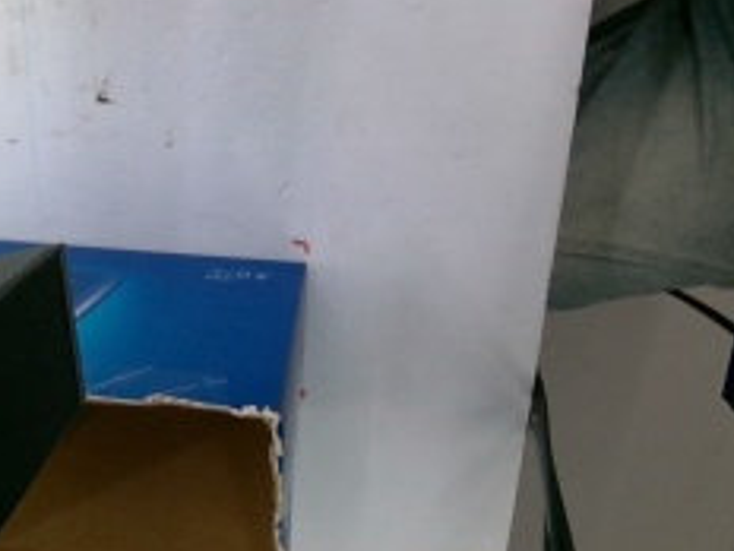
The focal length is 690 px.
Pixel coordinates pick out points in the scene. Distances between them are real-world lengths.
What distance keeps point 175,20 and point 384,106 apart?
118 mm

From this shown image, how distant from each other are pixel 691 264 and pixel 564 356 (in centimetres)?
63.9

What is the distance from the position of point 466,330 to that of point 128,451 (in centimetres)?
20.1

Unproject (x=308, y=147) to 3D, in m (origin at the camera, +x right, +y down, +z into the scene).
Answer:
(-0.032, -0.070, 0.371)

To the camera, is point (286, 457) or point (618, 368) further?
point (618, 368)

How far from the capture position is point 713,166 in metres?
0.452

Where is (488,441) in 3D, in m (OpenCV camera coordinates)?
(0.075, 0.103, 0.434)

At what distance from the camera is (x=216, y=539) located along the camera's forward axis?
0.308 m

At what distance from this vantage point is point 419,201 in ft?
1.257

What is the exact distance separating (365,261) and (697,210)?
0.757 ft

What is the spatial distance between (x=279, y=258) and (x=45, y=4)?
0.595 feet

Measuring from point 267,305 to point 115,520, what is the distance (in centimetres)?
12.2

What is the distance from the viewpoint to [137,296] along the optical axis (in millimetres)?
324

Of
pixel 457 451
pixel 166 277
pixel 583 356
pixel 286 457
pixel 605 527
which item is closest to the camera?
pixel 286 457

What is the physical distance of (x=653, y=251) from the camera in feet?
1.548

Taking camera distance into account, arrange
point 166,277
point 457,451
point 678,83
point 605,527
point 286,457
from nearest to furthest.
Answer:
point 286,457, point 166,277, point 457,451, point 678,83, point 605,527

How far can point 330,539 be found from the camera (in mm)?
454

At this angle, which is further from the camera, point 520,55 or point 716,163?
point 716,163

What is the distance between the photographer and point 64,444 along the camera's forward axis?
0.362 meters

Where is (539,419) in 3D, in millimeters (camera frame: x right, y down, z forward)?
(107, 89, 433)

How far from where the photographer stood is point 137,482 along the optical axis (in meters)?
0.341

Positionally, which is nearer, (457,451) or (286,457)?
(286,457)

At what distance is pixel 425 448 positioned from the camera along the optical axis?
1.424 feet
